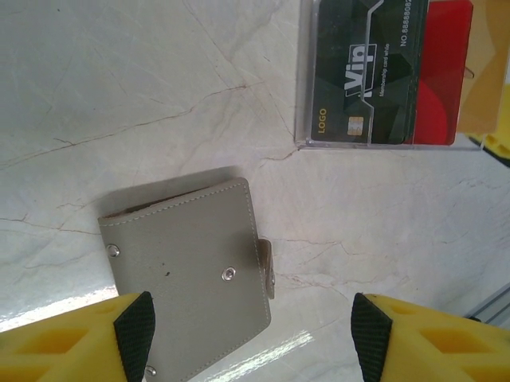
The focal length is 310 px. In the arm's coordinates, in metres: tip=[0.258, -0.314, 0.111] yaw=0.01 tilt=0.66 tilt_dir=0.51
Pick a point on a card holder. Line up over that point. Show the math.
Card holder: pixel (183, 270)
Where the gripper would land: (165, 243)
Offset right in the picture ~ 0.009 m
Offset up in the picture ~ -0.016 m
Picture right, in the arm's axes = (cos(yaw), sin(yaw)) = (cos(0.01), sin(0.01)) = (1.000, 0.010)
Picture up, in the arm's axes = (-sin(yaw), cos(yaw)) = (-0.010, 1.000)
Move = offset right * picture right + offset up * picture up = 0.009 * (1.000, 0.010) + (-0.016) * (-0.010, 1.000) = (0.009, -0.016) m
Target = tip + move = (0.258, -0.314) + (0.009, -0.016) = (0.267, -0.330) m
Length of the move = sqrt(0.009**2 + (-0.016)**2) = 0.018 m
Lined up to begin with (within 0.02 m)? 0.018 < 0.02, so yes
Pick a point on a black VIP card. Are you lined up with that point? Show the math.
Black VIP card: pixel (374, 71)
Where the gripper would land: (165, 243)
Offset right in the picture ~ 0.121 m
Offset up in the picture ~ 0.091 m
Picture right, in the arm's axes = (cos(yaw), sin(yaw)) = (cos(0.01), sin(0.01)) = (1.000, 0.010)
Picture up, in the arm's axes = (-sin(yaw), cos(yaw)) = (-0.010, 1.000)
Move = offset right * picture right + offset up * picture up = 0.121 * (1.000, 0.010) + 0.091 * (-0.010, 1.000) = (0.120, 0.092) m
Target = tip + move = (0.258, -0.314) + (0.120, 0.092) = (0.378, -0.222) m
Length of the move = sqrt(0.120**2 + 0.092**2) = 0.151 m
Lined up (within 0.02 m)? 0.151 >= 0.02, so no
